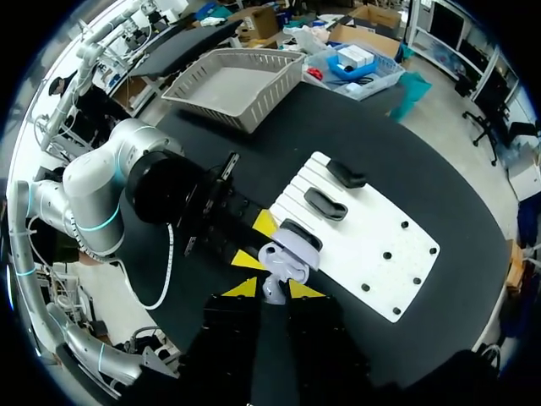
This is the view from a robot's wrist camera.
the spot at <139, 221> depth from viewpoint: 14.7 inches
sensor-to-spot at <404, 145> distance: 10.7 inches
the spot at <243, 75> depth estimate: 16.1 inches
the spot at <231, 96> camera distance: 15.5 inches
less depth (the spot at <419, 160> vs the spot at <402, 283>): the spot at <402, 283>
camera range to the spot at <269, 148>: 13.0 inches
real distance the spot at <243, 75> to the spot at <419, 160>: 20.1 inches
